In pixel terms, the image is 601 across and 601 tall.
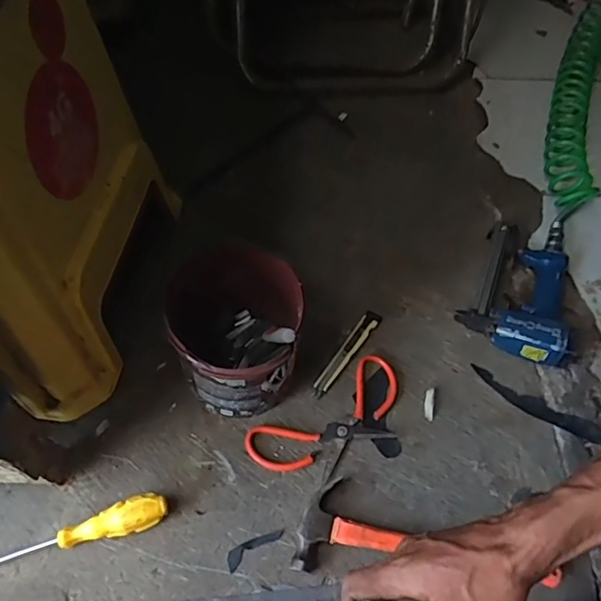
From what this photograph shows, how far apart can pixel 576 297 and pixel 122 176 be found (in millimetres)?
617

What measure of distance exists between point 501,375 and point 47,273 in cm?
53.8

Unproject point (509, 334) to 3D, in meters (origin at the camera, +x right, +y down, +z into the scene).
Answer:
(0.259, 0.042, 0.661)

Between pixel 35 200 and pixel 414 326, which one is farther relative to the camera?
pixel 414 326

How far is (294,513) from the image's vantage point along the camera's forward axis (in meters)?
0.564

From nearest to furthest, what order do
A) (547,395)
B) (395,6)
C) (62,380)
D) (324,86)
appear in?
(62,380), (547,395), (324,86), (395,6)

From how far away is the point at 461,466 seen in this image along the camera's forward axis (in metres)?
0.606

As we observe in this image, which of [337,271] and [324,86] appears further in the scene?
[324,86]

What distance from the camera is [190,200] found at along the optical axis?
2.398ft

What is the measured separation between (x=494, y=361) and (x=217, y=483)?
0.378 metres

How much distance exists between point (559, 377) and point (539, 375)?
0.024 meters

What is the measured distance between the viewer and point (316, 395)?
0.639m

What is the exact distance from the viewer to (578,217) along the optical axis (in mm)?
798

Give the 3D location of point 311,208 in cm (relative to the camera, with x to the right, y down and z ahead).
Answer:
(1.7, -14.4, 83.4)

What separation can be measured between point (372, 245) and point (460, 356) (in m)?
0.208

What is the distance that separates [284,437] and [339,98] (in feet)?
2.012

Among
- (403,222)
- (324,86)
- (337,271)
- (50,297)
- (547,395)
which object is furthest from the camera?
(324,86)

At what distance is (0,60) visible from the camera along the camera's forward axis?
388mm

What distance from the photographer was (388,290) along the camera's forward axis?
73.4 cm

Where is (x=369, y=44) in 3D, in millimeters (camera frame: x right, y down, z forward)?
(145, -538, 1119)

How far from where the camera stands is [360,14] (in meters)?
1.097

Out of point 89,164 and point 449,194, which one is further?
point 449,194

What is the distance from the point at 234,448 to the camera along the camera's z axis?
0.598 metres
